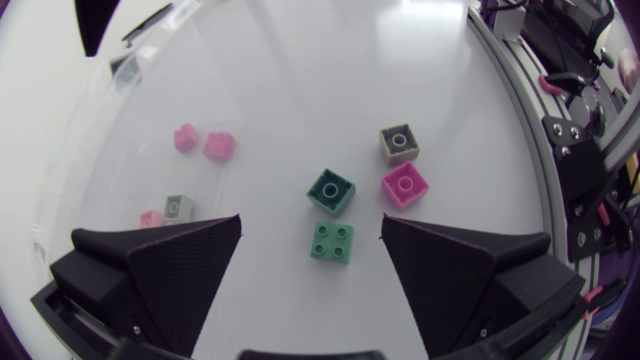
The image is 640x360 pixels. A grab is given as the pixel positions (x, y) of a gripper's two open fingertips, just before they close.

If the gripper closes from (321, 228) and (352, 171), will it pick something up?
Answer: No

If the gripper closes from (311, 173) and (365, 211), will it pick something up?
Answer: Yes

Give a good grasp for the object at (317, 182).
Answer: [[310, 182], [356, 211]]

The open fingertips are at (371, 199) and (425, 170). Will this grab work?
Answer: Yes

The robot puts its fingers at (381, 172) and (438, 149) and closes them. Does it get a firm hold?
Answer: No

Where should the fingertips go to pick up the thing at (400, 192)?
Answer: [[379, 205], [425, 175]]

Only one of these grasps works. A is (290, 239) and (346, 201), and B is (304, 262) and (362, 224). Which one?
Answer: B

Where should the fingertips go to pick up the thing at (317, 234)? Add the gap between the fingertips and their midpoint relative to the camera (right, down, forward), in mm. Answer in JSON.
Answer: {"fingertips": [[304, 240], [364, 246]], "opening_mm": 54, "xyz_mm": [20, 70, 189]}

